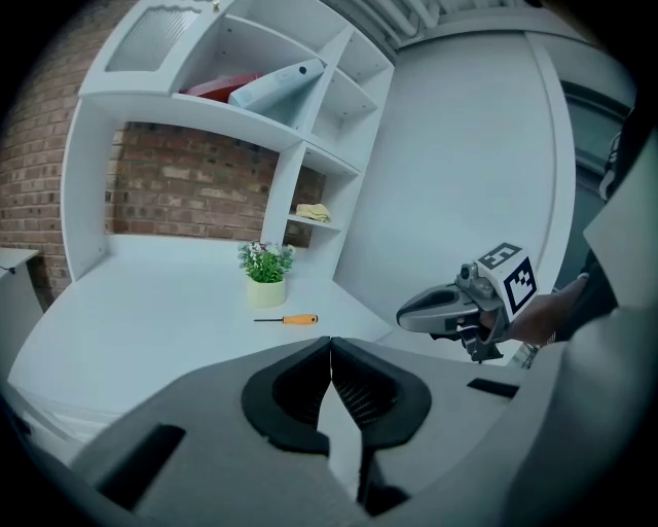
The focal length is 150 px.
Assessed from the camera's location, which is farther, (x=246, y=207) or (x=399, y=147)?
(x=399, y=147)

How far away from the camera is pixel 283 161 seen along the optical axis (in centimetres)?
53.3

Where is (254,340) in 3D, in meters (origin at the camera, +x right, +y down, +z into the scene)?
(-0.167, 0.176, 0.305)

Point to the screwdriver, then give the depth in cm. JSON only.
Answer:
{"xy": [288, 321], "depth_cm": 38.5}

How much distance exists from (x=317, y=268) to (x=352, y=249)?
0.377m

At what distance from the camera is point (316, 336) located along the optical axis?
1.246 feet

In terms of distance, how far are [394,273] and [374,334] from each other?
0.462 meters

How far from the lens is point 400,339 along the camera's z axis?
0.768m

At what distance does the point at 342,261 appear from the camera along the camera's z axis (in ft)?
3.736

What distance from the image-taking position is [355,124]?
603mm

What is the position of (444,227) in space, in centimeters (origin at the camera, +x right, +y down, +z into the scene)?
(53.9, -15.6, 62.5)

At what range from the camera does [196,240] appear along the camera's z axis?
0.519 metres

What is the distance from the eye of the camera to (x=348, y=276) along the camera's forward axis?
3.594 ft

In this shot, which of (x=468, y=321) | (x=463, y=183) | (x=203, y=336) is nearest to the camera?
(x=468, y=321)

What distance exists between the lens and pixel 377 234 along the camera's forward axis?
918mm

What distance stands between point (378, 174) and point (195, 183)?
99.7 cm

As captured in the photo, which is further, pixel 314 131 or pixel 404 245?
pixel 404 245

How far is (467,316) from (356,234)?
0.941 m
